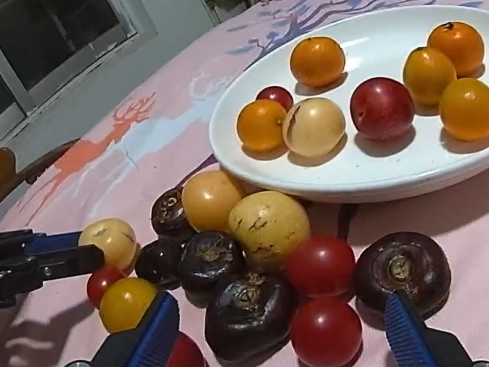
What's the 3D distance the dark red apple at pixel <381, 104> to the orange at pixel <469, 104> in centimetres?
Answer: About 5.1 cm.
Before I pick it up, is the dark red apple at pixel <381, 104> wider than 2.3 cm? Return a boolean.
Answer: True
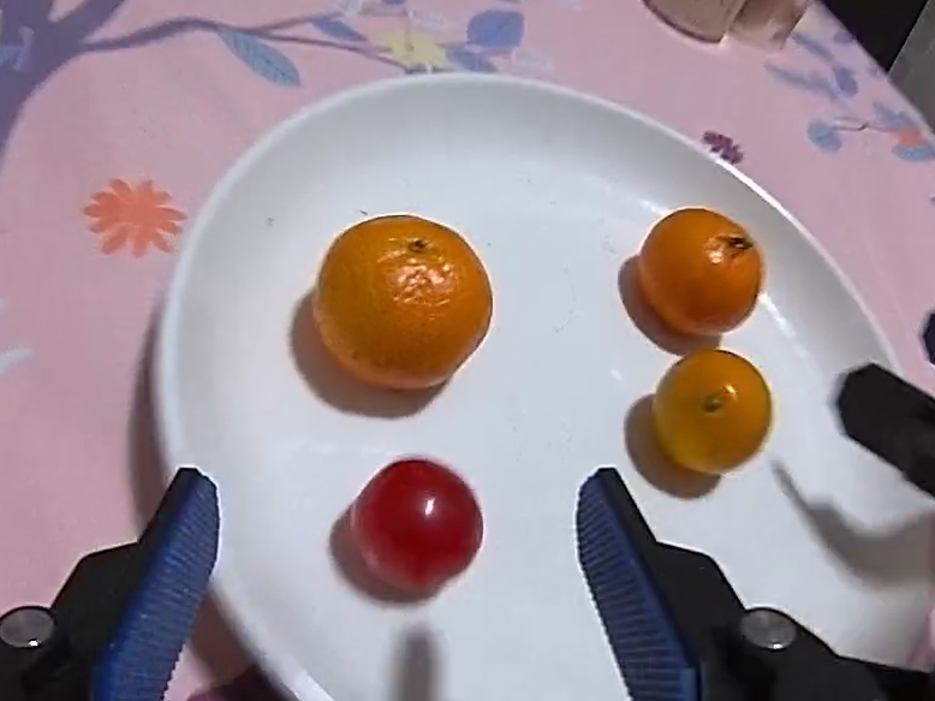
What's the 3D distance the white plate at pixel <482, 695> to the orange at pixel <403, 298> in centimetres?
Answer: About 10.0 cm.
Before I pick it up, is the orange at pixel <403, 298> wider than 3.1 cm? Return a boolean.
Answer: True
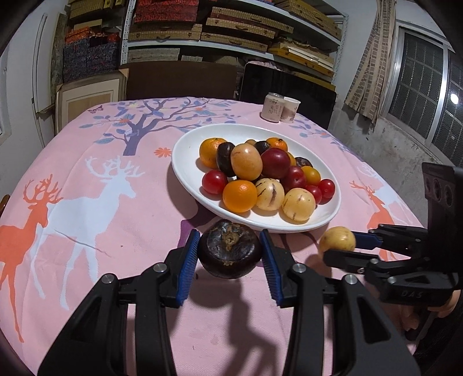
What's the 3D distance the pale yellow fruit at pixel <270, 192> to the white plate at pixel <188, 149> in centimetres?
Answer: About 14.9 cm.
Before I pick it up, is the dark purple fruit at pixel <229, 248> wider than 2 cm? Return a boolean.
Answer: True
